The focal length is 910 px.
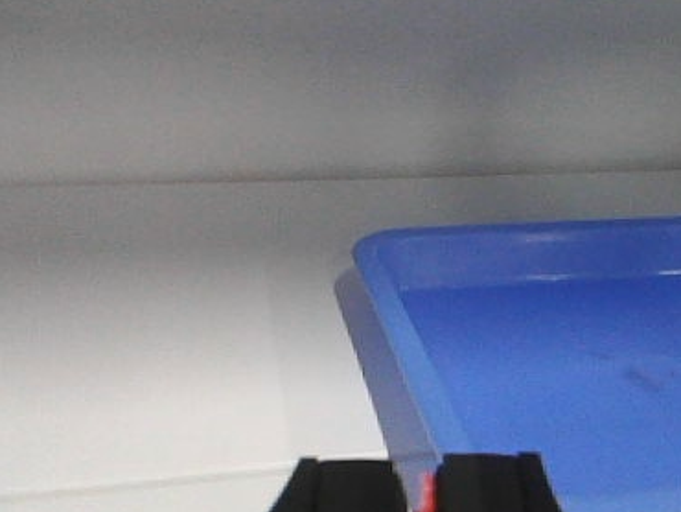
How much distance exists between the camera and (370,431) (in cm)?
38.4

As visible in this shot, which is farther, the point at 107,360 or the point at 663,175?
the point at 663,175

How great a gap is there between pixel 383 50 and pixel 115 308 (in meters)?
0.29

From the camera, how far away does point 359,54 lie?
2.170ft

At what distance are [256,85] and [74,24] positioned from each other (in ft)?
0.41

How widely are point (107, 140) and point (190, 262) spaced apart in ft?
0.53

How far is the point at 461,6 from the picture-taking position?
65.8cm

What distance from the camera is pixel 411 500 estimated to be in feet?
1.07

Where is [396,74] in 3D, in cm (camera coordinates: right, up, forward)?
(4.2, 13.4, 67.1)

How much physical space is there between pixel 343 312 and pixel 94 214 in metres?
0.21

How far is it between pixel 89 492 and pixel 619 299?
0.980 ft

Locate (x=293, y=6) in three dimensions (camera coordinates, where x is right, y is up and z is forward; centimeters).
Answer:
(-3.2, 17.3, 64.3)

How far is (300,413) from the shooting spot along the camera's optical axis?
0.40 meters

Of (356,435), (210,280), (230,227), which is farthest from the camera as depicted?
(230,227)

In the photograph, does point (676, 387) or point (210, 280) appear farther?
point (210, 280)

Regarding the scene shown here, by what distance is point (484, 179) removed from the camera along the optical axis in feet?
2.27

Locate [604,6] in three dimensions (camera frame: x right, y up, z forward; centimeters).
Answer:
(19.8, 18.7, 67.3)

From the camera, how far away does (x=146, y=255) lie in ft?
1.82

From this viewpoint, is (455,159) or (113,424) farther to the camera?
(455,159)

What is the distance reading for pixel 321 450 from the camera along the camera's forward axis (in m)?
0.37

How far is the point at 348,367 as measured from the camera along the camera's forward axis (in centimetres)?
43.3

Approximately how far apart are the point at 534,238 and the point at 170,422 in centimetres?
23.6

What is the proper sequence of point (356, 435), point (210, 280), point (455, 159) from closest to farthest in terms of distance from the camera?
point (356, 435), point (210, 280), point (455, 159)
